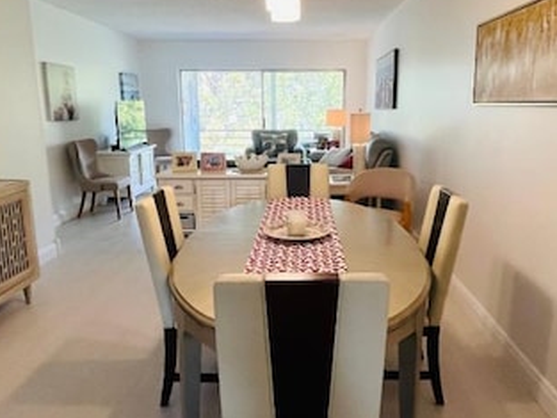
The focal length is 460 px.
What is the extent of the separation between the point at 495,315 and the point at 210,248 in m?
1.68

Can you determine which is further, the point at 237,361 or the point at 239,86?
the point at 239,86

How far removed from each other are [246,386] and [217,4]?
15.3 ft

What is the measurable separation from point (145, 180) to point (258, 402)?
605 centimetres

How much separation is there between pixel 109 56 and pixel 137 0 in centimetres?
225

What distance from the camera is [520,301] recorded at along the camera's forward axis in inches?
88.5

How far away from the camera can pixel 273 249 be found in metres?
1.89

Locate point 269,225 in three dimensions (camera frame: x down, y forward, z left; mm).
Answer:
(77, 2303, 38)

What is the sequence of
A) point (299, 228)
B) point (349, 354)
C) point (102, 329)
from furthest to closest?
point (102, 329) → point (299, 228) → point (349, 354)

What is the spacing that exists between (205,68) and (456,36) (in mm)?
5819

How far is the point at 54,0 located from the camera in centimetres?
494

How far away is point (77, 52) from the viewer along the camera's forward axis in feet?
19.3

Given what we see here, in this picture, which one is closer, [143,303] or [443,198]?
[443,198]

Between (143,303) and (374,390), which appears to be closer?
(374,390)

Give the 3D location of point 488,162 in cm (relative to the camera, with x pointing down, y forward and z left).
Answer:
(-27, 264, -123)

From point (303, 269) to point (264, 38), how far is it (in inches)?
277

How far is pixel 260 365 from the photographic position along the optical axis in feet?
3.98

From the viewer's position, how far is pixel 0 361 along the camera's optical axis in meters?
2.49

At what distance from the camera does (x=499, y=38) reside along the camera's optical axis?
2382 mm

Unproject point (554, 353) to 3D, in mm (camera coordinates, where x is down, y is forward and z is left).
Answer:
(613, 1940, -1180)

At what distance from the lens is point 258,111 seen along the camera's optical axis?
334 inches

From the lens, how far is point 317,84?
8399 mm

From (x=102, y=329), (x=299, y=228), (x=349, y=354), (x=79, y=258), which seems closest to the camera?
(x=349, y=354)
